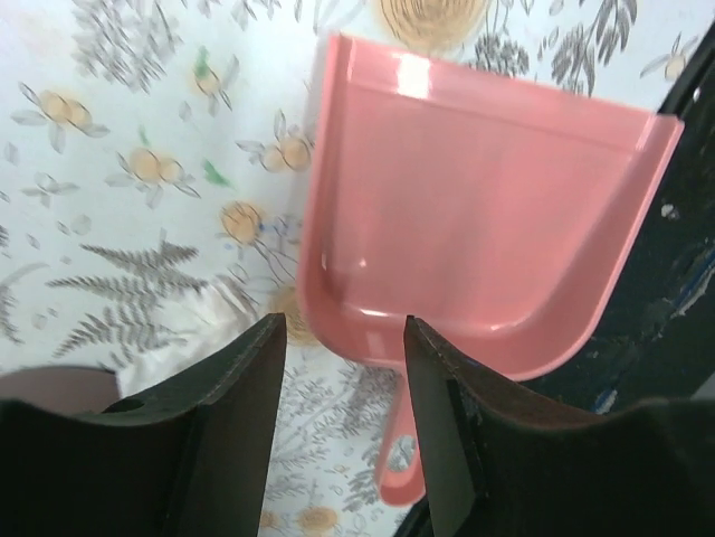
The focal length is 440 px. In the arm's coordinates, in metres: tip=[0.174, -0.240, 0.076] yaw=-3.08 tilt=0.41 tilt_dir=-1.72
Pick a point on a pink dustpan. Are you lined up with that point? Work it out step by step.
Pink dustpan: at (480, 200)
Spot straight below the gripper: (335, 256)
Gap right in the image ≈ 0.062 m
Gap up in the image ≈ 0.026 m
Image right, in the arm's axes = (cos(yaw), sin(yaw)) = (cos(-3.08), sin(-3.08)) = (-0.998, -0.062)
Image up, in the arm's axes = (-sin(yaw), cos(yaw)) = (0.062, -0.998)
Move = gap right * image right + gap up * image up = 0.062 * (-0.998, -0.062) + 0.026 * (0.062, -0.998) = (-0.060, -0.030) m
Goal = tip + move = (0.174, -0.240) + (-0.060, -0.030) = (0.114, -0.270) m
Length of the move = sqrt((-0.060)^2 + (-0.030)^2) = 0.067 m
Lined up (within 0.02 m)? 0.067 >= 0.02, so no
